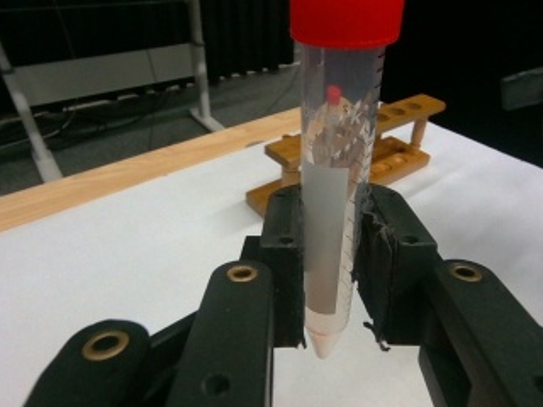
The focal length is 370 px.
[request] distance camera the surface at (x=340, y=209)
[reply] The surface at (x=340, y=209) sits about 77mm away.
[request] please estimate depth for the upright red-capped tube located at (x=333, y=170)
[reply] Roughly 69mm.
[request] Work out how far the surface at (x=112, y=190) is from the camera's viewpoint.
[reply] Looks like 453mm.
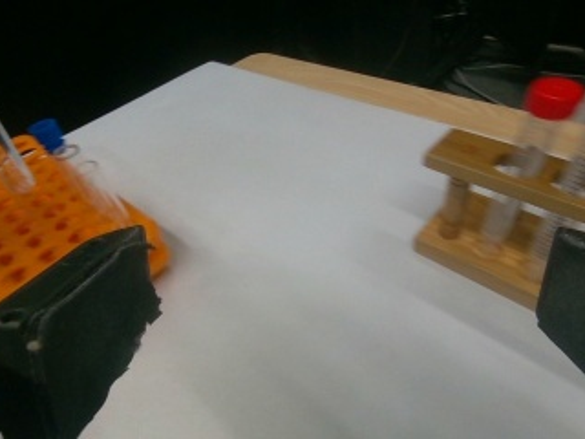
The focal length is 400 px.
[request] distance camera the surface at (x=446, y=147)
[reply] The surface at (x=446, y=147) sits about 229mm away.
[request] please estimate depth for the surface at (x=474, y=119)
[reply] Roughly 435mm.
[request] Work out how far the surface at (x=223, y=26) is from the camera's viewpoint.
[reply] Looks like 1406mm.
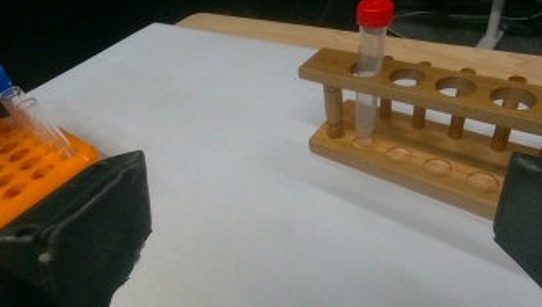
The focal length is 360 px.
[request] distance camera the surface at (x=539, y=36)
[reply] The surface at (x=539, y=36) sits about 1480mm away.
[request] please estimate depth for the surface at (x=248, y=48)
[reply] Roughly 495mm.
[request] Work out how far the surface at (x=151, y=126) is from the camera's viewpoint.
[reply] Looks like 395mm.
